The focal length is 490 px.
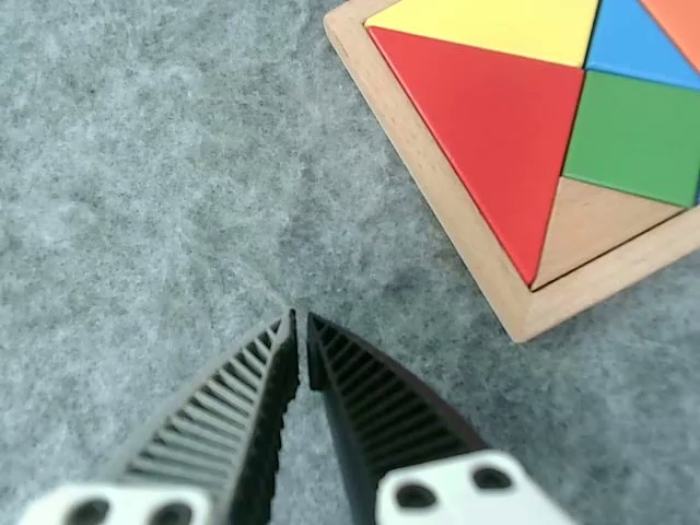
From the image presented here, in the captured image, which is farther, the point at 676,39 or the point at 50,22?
the point at 50,22

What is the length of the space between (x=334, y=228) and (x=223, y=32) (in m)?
0.08

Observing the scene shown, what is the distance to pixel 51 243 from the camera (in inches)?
6.63

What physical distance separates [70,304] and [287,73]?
106mm

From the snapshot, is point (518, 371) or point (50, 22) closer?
point (518, 371)

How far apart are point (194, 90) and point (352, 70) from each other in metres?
0.06

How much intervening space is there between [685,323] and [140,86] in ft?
0.63

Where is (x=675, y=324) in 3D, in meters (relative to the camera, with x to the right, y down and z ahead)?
(0.095, 0.018, 0.143)

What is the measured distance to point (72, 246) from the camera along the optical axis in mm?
167

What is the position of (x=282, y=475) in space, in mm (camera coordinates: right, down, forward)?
(-19, 62, 146)

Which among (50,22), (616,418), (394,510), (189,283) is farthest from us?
(50,22)

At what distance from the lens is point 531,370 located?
0.474 feet

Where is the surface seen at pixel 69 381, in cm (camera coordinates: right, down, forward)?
(-8.9, 3.7, 15.8)

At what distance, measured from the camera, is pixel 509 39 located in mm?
155

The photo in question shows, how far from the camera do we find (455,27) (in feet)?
0.52

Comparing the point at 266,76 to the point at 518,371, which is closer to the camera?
the point at 518,371

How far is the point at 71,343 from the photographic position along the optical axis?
161 mm

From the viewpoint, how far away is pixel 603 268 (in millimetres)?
140

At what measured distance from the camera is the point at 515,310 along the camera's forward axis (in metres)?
0.14

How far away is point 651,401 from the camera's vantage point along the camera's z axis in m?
0.14

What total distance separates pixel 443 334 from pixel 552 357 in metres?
0.03

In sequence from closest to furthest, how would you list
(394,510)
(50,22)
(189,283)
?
(394,510)
(189,283)
(50,22)

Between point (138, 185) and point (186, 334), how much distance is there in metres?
0.05
